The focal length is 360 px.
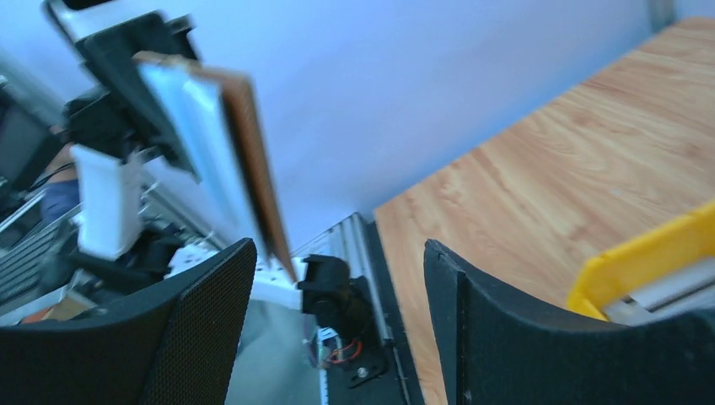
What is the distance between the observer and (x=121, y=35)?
9.58 inches

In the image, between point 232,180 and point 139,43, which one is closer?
point 232,180

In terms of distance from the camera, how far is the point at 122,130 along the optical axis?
35.3 cm

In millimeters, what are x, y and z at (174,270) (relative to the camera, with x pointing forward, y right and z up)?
(510, -254, -99)

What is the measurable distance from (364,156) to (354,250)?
201 mm

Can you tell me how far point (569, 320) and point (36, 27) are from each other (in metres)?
0.822

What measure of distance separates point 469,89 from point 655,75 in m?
0.306

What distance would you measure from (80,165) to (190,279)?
0.393 m

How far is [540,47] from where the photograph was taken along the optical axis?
0.708m

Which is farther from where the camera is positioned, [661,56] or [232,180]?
[661,56]

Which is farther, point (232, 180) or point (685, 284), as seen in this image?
point (685, 284)

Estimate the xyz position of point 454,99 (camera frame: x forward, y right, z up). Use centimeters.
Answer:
(74.1, 20.6, 20.5)

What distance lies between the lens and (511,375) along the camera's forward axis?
6.7 cm

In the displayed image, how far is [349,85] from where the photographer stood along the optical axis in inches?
27.66

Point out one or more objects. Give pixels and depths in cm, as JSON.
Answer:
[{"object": "holder", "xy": [228, 161], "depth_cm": 17.4}]

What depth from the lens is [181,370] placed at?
0.279 feet

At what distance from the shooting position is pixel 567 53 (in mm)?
720

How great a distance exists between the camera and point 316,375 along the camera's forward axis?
584 millimetres
